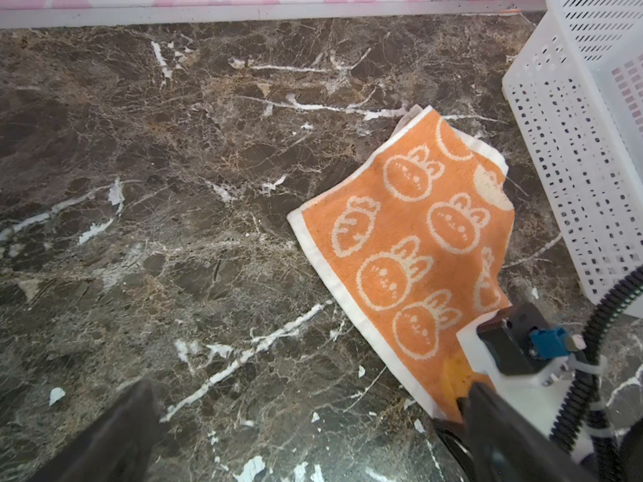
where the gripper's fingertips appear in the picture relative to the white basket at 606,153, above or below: below
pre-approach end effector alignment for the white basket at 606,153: right by 10.9 inches, up by 0.2 inches
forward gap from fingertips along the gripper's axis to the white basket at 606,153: 8.8 inches
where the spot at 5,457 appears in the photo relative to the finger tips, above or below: below
